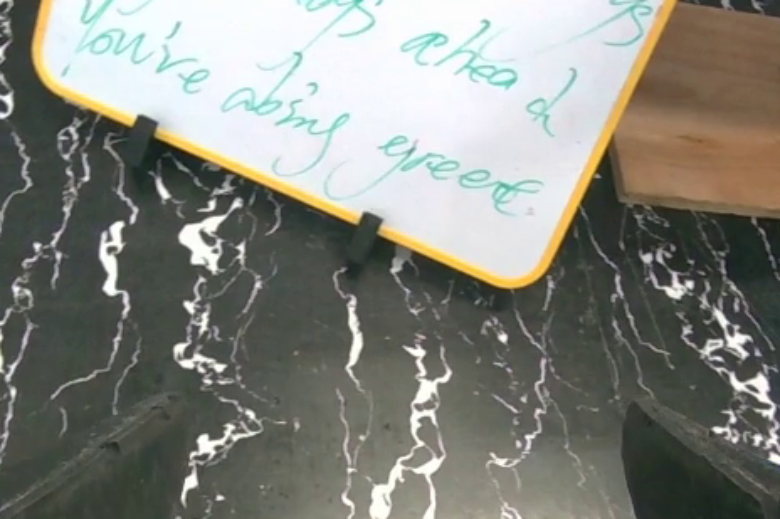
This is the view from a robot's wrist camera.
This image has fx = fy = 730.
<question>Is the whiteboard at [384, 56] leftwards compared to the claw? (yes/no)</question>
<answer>Yes</answer>
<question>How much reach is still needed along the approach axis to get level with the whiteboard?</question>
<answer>Approximately 306 millimetres</answer>
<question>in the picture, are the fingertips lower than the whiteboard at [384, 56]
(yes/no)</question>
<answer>Yes</answer>
